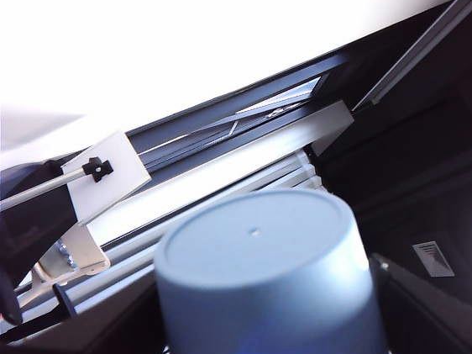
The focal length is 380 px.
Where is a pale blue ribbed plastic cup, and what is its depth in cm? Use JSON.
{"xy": [270, 304], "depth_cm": 9.0}
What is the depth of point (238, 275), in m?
0.093
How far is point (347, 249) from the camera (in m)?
0.100
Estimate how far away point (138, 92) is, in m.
1.042
